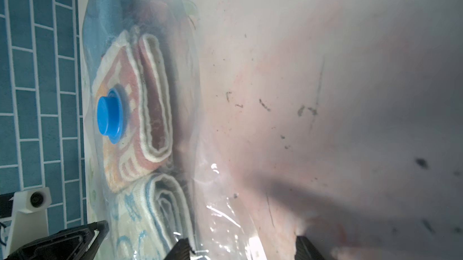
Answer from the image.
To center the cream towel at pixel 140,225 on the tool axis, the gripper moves 9.4 centimetres to the left and 6.2 centimetres down.
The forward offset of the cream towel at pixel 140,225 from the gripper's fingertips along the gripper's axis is 6.3 centimetres.
